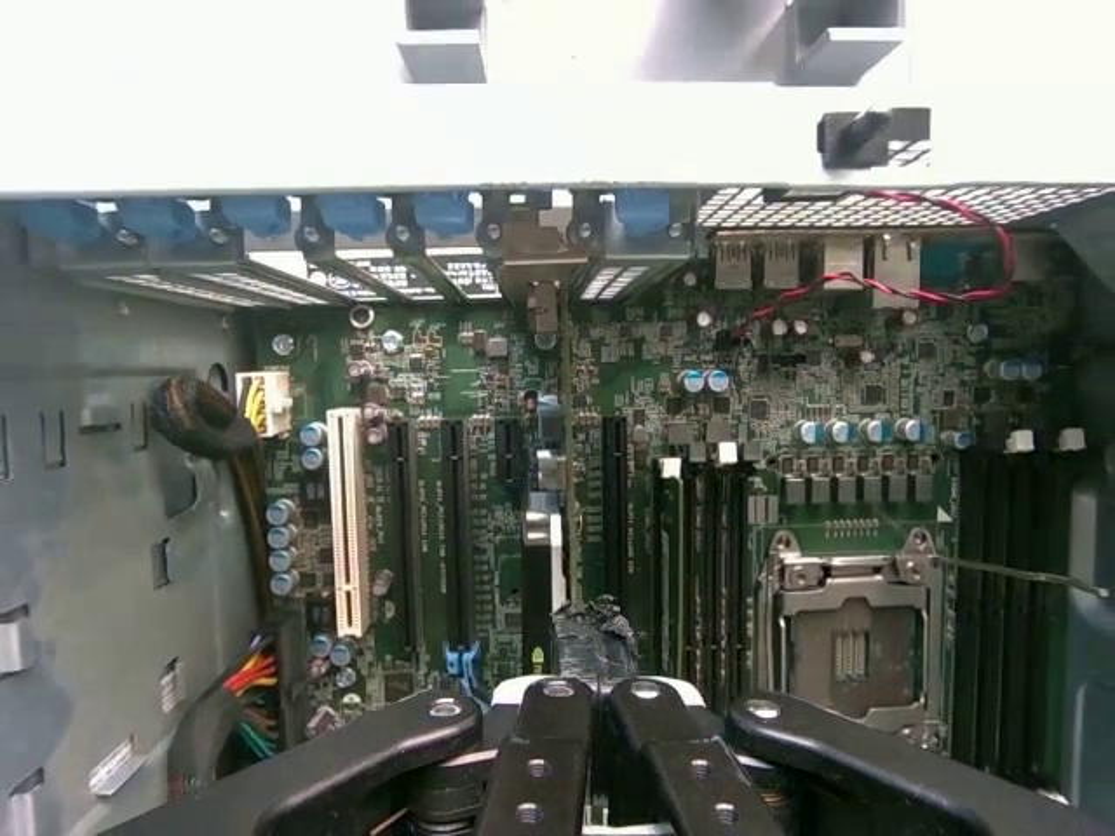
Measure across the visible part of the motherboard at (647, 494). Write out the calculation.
True size ≈ 27.4 cm
Edges: (269, 484), (960, 503)
Size in the image = √((960 − 269)² + (503 − 484)²) = 691 px
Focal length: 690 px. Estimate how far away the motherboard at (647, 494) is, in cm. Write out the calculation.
Distance from the camera = focal length × true size ÷ size in the image = 690 × 27.4 ÷ 691 = 27.4 cm
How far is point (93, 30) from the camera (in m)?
0.262
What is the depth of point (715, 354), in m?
0.266
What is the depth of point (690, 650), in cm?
27.1
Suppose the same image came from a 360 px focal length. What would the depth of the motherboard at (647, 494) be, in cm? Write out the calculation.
Distance from the camera = focal length × true size ÷ size in the image = 360 × 27.4 ÷ 691 = 14.3 cm
